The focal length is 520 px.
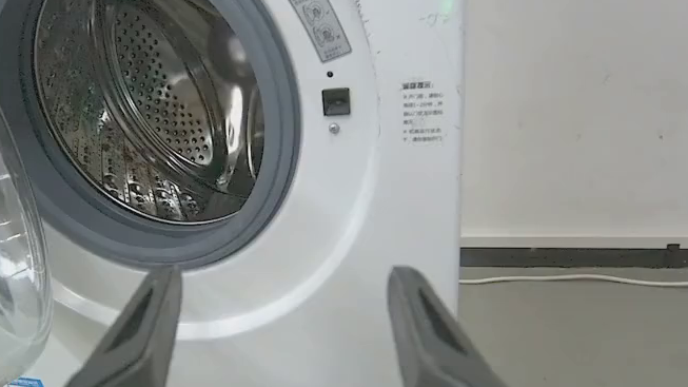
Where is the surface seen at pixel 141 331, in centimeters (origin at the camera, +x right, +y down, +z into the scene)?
(-3.6, 2.4, 8.6)

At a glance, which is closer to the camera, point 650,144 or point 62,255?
point 62,255

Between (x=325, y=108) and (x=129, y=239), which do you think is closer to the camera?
(x=325, y=108)

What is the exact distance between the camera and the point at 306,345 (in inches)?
20.36

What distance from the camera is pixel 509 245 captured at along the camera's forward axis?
40.00 inches

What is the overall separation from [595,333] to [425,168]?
1.972 feet

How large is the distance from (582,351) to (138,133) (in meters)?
0.80

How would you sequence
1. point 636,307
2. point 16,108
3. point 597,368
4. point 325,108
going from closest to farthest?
point 325,108 < point 16,108 < point 597,368 < point 636,307

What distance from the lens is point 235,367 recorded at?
546 millimetres

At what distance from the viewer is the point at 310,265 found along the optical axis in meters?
0.49

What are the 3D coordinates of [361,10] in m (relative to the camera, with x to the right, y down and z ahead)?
(0.011, -0.128, 0.383)

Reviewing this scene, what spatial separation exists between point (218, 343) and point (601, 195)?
73.2 cm

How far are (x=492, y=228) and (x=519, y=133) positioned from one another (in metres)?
0.18

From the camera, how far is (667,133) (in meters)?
0.91

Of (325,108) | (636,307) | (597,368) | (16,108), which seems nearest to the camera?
(325,108)

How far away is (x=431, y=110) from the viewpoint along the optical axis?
0.40 metres

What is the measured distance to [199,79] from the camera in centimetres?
82.8

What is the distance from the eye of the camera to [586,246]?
0.99m

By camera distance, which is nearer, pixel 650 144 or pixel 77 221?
pixel 77 221

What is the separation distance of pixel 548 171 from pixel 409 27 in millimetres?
654

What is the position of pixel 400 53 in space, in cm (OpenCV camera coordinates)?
(3.9, -9.9, 39.0)

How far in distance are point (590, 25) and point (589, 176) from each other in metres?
0.25

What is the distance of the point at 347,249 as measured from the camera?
1.526 feet
